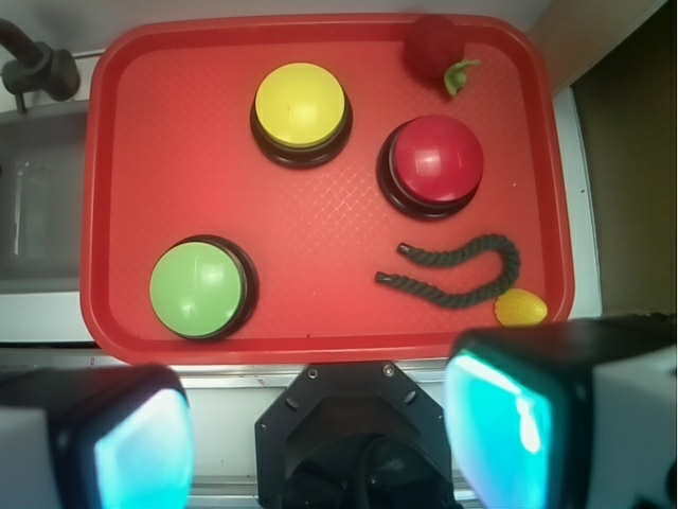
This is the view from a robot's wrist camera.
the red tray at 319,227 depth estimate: 0.290 m
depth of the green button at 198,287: 0.239 m
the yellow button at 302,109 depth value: 0.268 m
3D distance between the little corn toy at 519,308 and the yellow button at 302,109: 0.229 m
